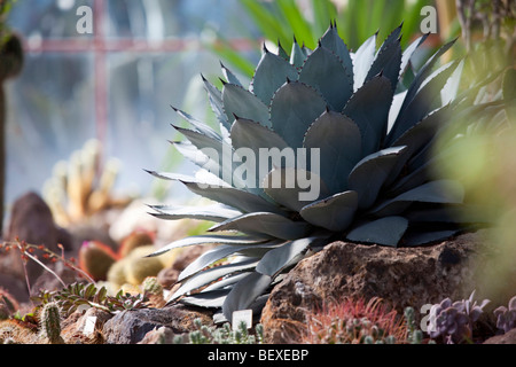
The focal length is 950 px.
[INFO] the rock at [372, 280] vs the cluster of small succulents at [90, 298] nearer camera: The rock
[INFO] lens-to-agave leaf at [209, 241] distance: 1.51 m
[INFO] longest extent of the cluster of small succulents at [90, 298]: 0.20 m
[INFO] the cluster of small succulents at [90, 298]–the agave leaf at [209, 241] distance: 0.28 m
